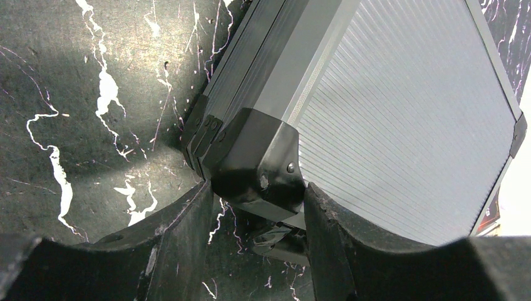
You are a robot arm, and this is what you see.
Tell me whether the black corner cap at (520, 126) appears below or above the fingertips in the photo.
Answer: Above.
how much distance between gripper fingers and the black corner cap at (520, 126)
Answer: 0.330 m.
